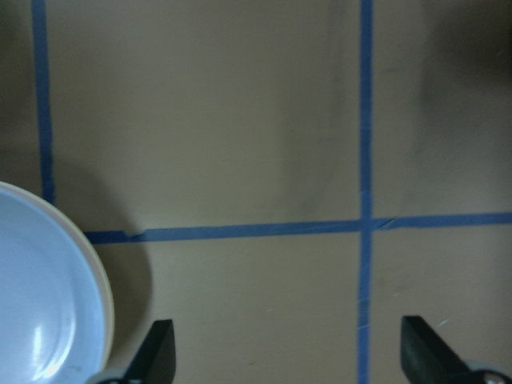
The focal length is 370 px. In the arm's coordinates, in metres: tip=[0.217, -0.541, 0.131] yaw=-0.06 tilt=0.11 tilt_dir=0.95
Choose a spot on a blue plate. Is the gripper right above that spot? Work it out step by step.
Blue plate: pixel (56, 296)
Spot straight below the gripper: (263, 260)
Error right in the image ≈ -0.159 m
Error up in the image ≈ -0.022 m
Image right, in the arm's axes = (cos(yaw), sin(yaw)) = (cos(-0.06), sin(-0.06)) = (0.998, -0.060)
Image up, in the arm's axes = (-sin(yaw), cos(yaw)) = (0.060, 0.998)
Move = error right × image right + error up × image up = -0.159 × (0.998, -0.060) + (-0.022) × (0.060, 0.998) = (-0.160, -0.012) m
Goal = tip + move = (0.217, -0.541) + (-0.160, -0.012) = (0.057, -0.553) m
Distance to move = √((-0.160)² + (-0.012)²) = 0.160 m
Lined up (within 0.02 m)? 0.160 ≥ 0.02, so no
